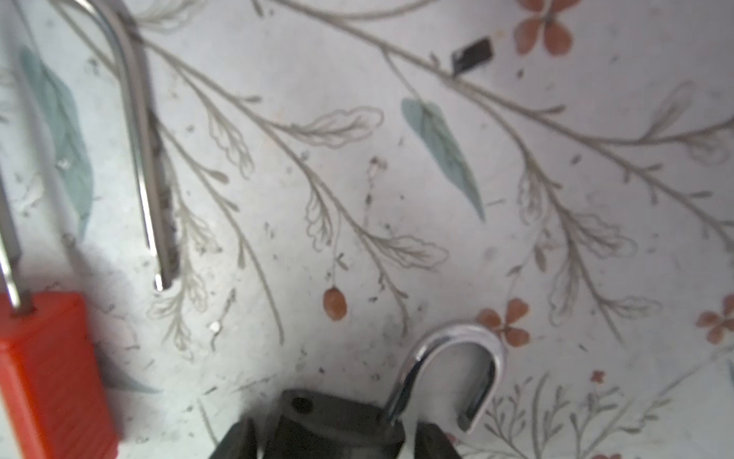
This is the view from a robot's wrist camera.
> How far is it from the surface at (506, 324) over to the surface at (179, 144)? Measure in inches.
3.3 inches.
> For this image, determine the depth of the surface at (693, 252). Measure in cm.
8.8 centimeters.
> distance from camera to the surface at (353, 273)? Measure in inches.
3.2 inches.
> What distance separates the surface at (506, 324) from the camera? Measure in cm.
8.9 centimeters.
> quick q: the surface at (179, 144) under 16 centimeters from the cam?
Yes.
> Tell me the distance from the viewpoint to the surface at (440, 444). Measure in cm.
8.4 centimeters.
